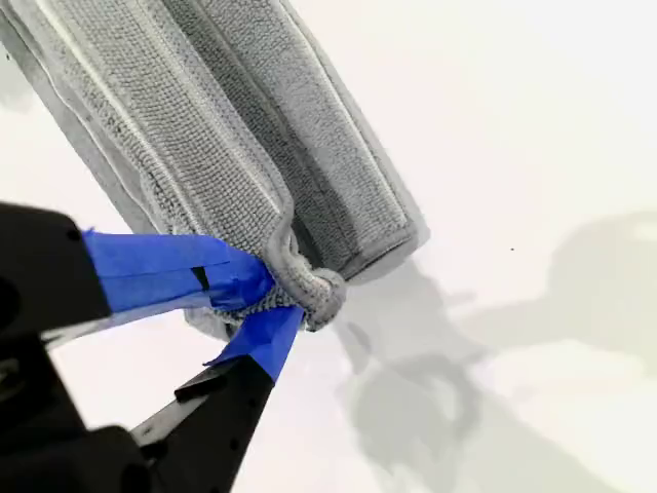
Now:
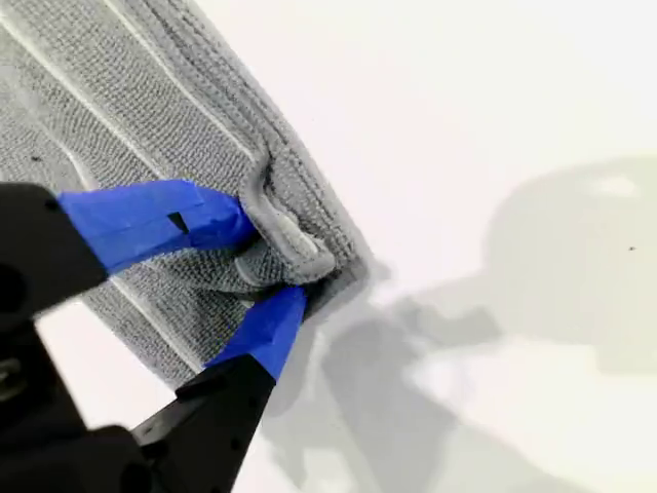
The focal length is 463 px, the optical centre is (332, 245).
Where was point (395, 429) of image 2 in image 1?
[358, 378]
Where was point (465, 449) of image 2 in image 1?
[408, 392]
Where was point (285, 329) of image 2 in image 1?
on the gripper
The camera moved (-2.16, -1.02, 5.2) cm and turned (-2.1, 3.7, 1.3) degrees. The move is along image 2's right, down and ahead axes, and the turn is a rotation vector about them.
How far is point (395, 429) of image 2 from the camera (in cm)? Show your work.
Match in image 1: (358, 378)
Lens distortion: small
With the camera's turn undone = (358, 378) rotated by (2.1, -3.7, -1.3) degrees = (331, 359)
Shift in y = 359 − 429 = -70 px
Pixels from centre = 359 − 245 = 114 px
Depth = (focal length × move down − pixels from centre × move ahead) ÷ shift = (463 × (-1.02) − 114 × 5.2) ÷ (-70) = (-472.26 − 592.8) ÷ (-70) = -1065.06 ÷ (-70) = 15.2 cm
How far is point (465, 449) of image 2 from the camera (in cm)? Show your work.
Match in image 1: (408, 392)
Lens distortion: small
With the camera's turn undone = (408, 392) rotated by (2.1, -3.7, -1.3) degrees = (380, 371)
Shift in x = 380 − 465 = -85 px
Pixels from centre = 380 − 332 = 48 px
Depth = (focal length × move right − pixels from centre × move ahead) ÷ shift = (463 × (-2.16) − 48 × 5.2) ÷ (-85) = (-1000.08 − 249.6) ÷ (-85) = -1249.68 ÷ (-85) = 14.7 cm
